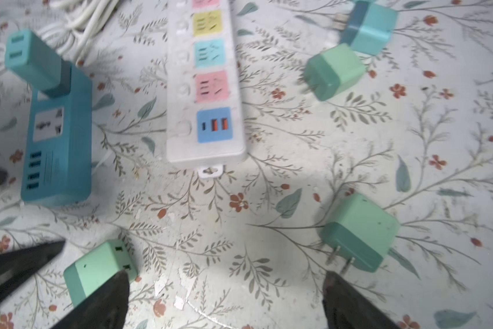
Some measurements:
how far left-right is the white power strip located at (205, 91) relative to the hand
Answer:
left: 1.9 centimeters
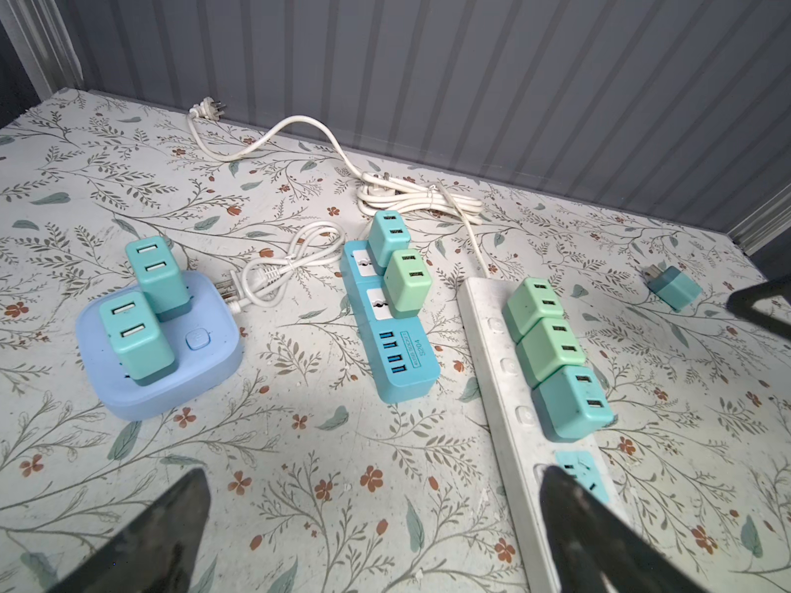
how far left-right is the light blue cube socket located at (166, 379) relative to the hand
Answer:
left: 14.2 centimeters
